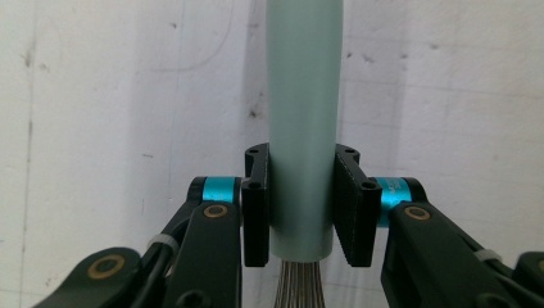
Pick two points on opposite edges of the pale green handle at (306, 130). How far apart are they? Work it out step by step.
Real size ~ 2.1 cm
Opposite edges: (270, 130), (335, 130)
Size in pixels = 335 - 270 = 65 px
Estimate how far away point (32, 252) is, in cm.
14.7
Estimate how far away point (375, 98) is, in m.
0.130
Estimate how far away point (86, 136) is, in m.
0.141
